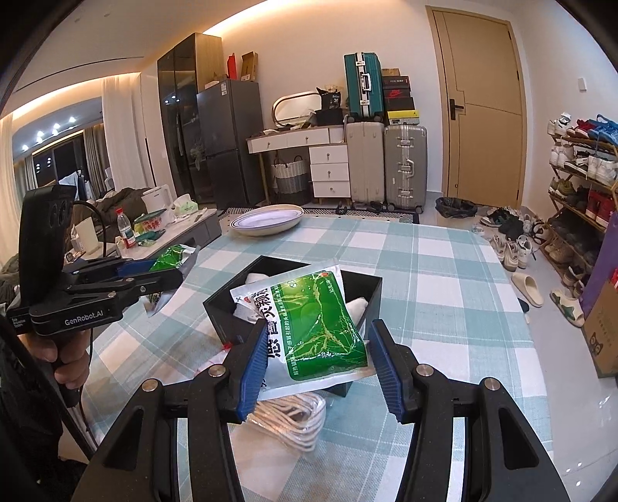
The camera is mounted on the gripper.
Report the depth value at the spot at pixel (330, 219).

In camera coordinates, the spot at pixel (330, 219) has a depth of 0.64 meters.

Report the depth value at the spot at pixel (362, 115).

In camera coordinates, the spot at pixel (362, 115) has a depth of 1.63 meters.

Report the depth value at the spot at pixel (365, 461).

In camera coordinates, the spot at pixel (365, 461) has a depth of 0.16 meters.

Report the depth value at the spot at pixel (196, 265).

In camera coordinates, the spot at pixel (196, 265) has a depth of 0.49 meters.

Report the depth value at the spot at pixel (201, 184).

In camera coordinates, the spot at pixel (201, 184) has a depth of 2.60 meters.

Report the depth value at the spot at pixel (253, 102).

In camera coordinates, the spot at pixel (253, 102) has a depth of 2.07 meters.

